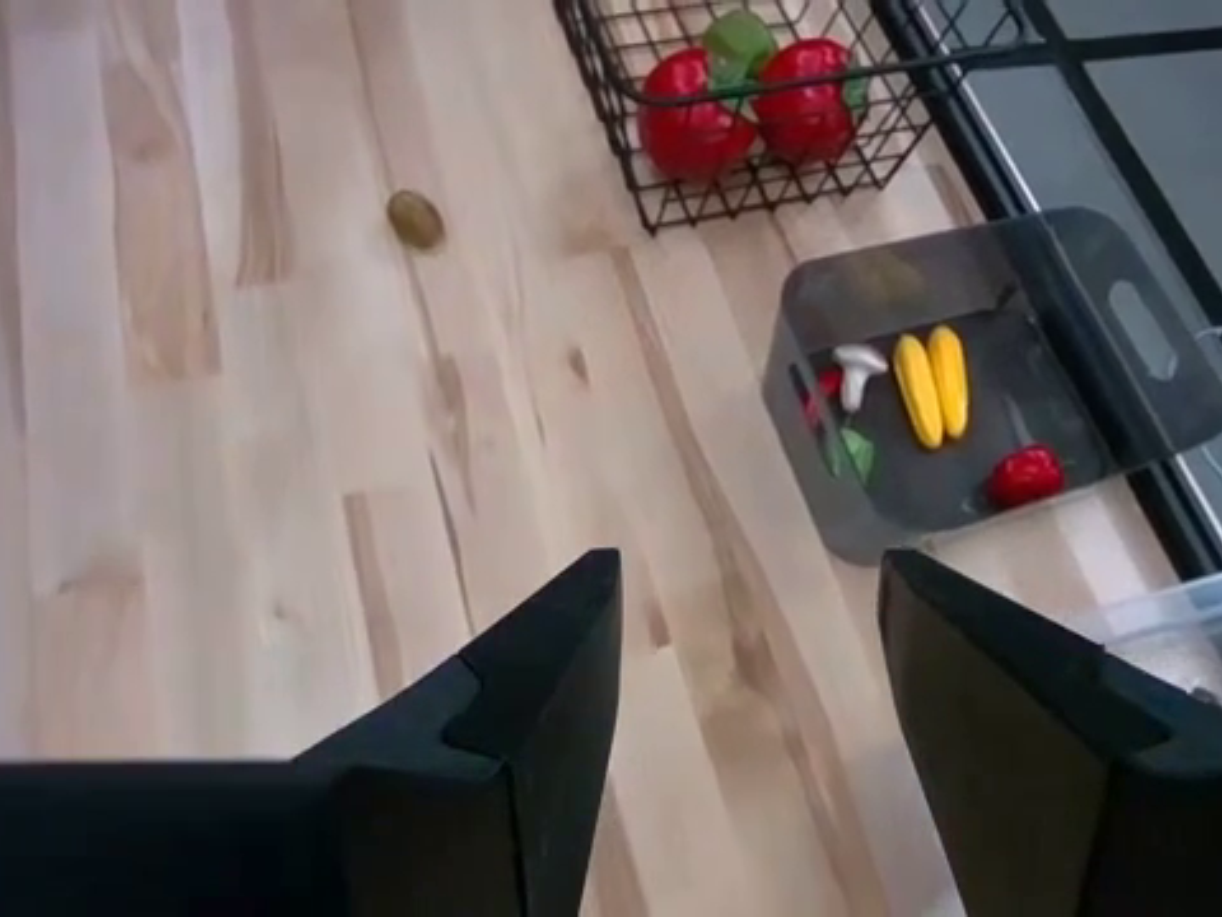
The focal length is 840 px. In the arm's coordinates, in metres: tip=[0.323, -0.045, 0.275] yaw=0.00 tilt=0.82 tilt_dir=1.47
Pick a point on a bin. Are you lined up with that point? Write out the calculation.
Bin: pixel (991, 383)
Spot straight below the gripper: (646, 777)
Offset right in the image: about 0.189 m
Offset up in the image: about 0.212 m
Image right, in the arm's axes = (cos(yaw), sin(yaw)) = (cos(0.00), sin(0.00)) = (1.000, 0.000)
Image up, in the arm's axes = (-sin(yaw), cos(yaw)) = (0.000, 1.000)
Move = offset right * image right + offset up * image up = 0.189 * (1.000, 0.000) + 0.212 * (0.000, 1.000) = (0.189, 0.212) m
New position = tip + move = (0.323, -0.045) + (0.189, 0.212) = (0.512, 0.167) m
Length of the move = sqrt(0.189^2 + 0.212^2) = 0.284 m
Lined up (within 0.02 m)? 0.284 >= 0.02, so no
